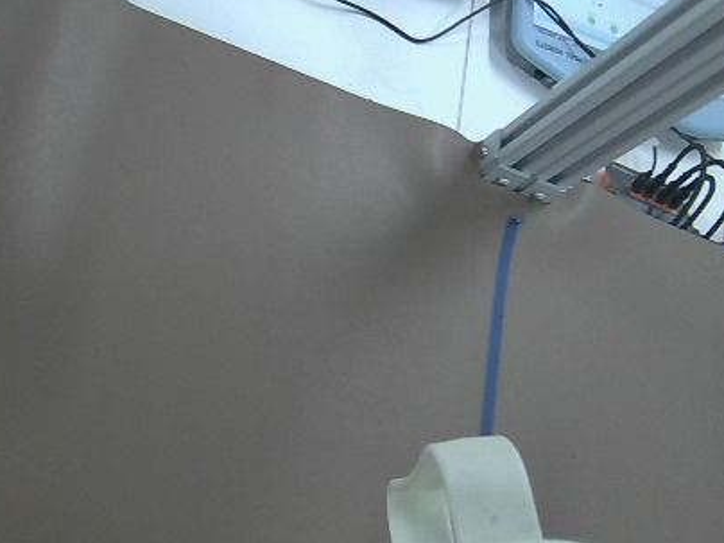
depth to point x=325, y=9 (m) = 0.756
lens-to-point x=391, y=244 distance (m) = 0.577
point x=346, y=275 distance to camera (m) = 0.554
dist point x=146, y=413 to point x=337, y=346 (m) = 0.132
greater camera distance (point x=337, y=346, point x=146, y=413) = point x=337, y=346
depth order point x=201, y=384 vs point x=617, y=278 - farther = point x=617, y=278
